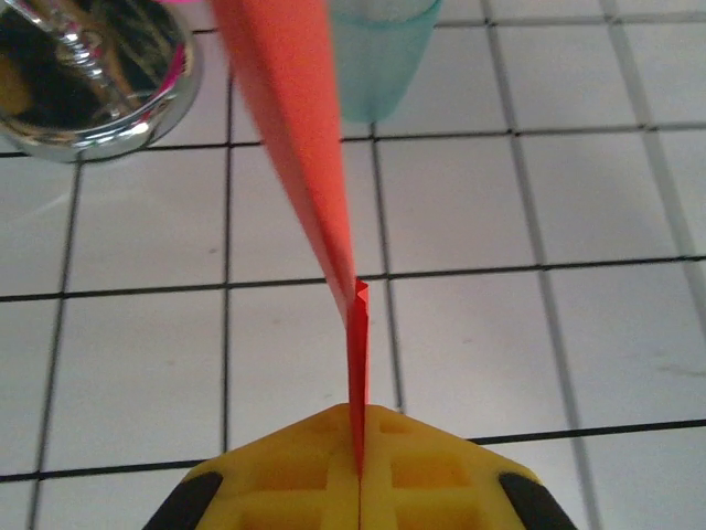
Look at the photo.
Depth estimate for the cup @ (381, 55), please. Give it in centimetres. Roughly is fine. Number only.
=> 23
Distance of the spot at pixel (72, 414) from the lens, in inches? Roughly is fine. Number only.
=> 10
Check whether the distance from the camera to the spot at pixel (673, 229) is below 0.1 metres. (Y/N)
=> N
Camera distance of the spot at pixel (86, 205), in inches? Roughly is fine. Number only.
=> 11
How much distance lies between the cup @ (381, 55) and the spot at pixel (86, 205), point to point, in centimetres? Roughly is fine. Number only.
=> 21
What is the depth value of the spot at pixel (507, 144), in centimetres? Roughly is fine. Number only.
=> 31
